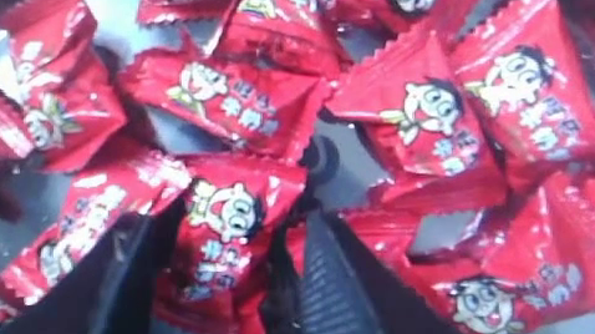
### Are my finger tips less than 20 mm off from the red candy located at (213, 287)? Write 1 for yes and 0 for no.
1

